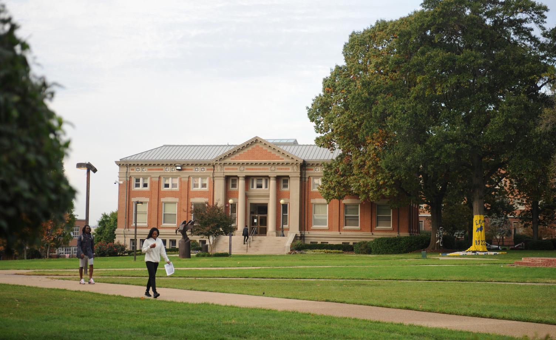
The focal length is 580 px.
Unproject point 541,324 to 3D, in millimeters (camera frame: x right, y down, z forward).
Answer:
(4787, 2812, 10469)

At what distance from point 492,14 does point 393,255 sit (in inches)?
678

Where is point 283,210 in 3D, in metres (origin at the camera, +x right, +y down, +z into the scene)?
(0.51, 3.87, 55.00)

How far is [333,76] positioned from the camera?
4503 cm

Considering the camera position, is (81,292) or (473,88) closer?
(81,292)

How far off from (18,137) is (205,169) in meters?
52.7

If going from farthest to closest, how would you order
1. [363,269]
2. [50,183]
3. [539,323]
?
1. [363,269]
2. [539,323]
3. [50,183]

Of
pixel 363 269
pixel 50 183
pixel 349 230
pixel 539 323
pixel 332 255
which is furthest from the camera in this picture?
pixel 349 230

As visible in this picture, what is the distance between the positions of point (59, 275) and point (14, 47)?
19.2 meters

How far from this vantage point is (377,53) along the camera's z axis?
1618 inches

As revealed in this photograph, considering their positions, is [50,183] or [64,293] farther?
[64,293]

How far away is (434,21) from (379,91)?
18.3 ft

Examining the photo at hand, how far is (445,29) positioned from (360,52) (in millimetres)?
7810

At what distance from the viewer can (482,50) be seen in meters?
36.2

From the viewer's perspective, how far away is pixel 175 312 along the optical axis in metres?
11.2

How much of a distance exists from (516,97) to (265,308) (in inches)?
1054

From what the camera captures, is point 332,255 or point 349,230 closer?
point 332,255

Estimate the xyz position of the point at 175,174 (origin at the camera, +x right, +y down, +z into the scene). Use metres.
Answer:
(-10.15, 0.42, 56.97)

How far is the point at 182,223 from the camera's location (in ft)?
117

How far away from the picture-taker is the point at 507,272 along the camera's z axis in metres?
21.5

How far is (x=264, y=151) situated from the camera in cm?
5422

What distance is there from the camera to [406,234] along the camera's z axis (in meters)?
52.9

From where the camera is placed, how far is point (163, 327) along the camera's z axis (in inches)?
372
